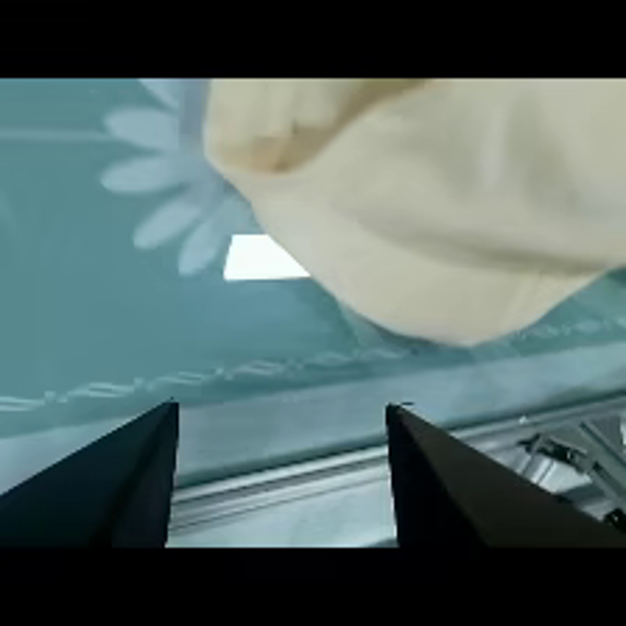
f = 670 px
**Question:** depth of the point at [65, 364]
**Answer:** The camera's distance to the point at [65, 364] comes out to 10.3 inches.

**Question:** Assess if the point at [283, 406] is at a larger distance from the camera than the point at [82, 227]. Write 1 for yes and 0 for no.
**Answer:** 1

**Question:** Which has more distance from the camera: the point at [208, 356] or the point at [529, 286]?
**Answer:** Of the point at [529, 286] and the point at [208, 356], the camera is farther from the point at [529, 286].

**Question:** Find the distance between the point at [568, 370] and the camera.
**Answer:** The point at [568, 370] lies at roughly 17.1 inches from the camera.

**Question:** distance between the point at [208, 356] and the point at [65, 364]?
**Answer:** The Euclidean distance from the point at [208, 356] to the point at [65, 364] measures 2.3 inches.

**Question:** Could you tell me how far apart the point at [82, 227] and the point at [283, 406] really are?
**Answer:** The point at [82, 227] and the point at [283, 406] sit about 5.7 inches from each other.

